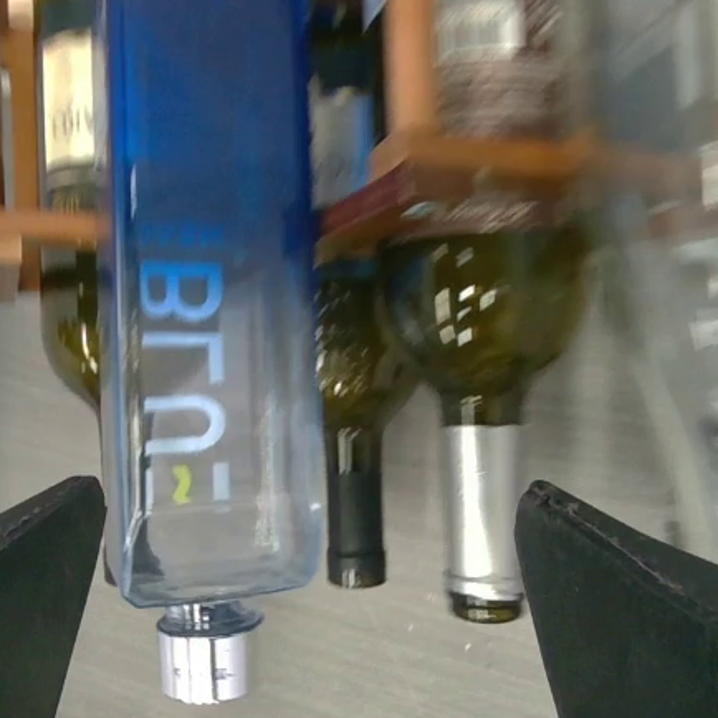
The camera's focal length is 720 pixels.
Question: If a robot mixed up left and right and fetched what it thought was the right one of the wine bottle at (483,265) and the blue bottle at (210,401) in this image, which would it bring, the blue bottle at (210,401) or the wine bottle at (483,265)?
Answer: The blue bottle

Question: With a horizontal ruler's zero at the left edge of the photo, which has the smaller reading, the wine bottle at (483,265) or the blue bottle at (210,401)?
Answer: The blue bottle

